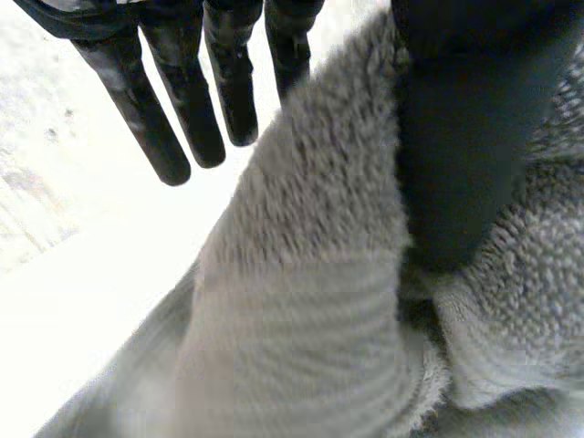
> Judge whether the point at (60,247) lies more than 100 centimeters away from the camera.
No.
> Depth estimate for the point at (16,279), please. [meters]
0.475 meters or so.
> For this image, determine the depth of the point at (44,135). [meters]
It's roughly 0.533 meters from the lens.
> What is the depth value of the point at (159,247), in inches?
It's roughly 14.8 inches from the lens.
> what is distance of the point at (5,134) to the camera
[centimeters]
It's about 50.3 centimeters away.
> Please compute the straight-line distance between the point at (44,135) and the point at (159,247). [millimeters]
I'd say 321 millimeters.
